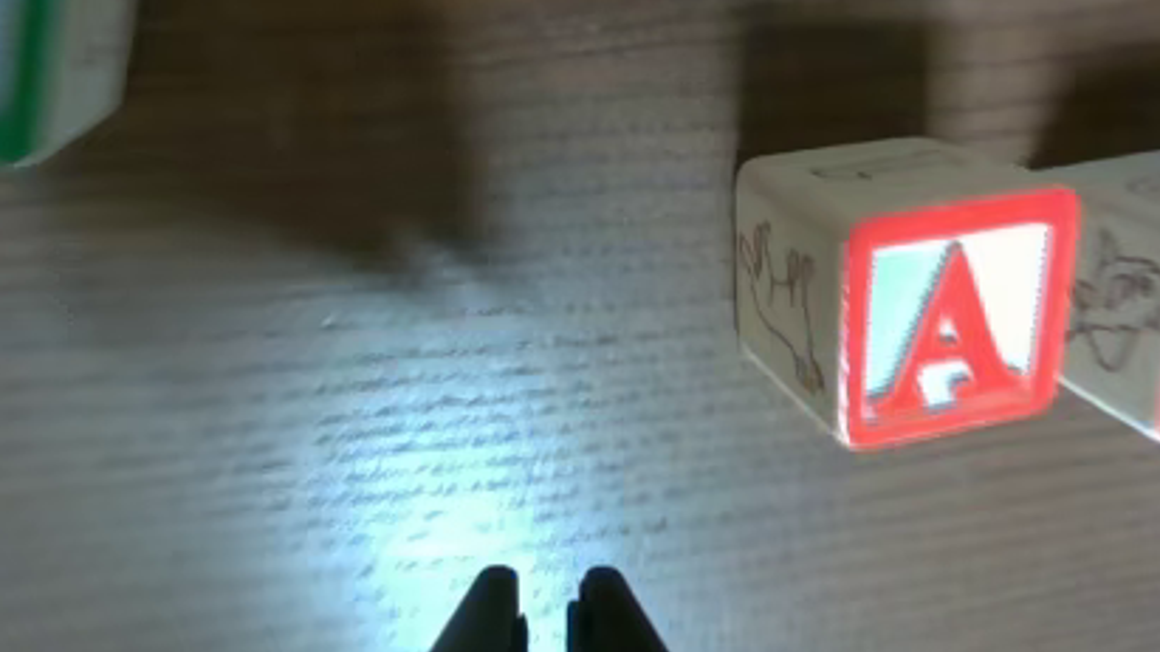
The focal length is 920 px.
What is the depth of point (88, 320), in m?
0.114
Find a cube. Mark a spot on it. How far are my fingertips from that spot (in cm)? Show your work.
Where the fingertips would meet: pixel (531, 622), depth ≈ 9.5 cm
Cube: pixel (907, 238), depth ≈ 10.1 cm
Ahead = object depth − fingertip depth = 10.1 − 9.5 = 0.6 cm
Right of the fingertips ≈ 4.1 cm
Down from the fingertips ≈ -4.0 cm
Distance = √(ahead² + right² + down²) = √(0.6² + 4.1² + (-4.0)²) = 5.8 cm
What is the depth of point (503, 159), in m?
0.118
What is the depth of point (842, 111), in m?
0.126
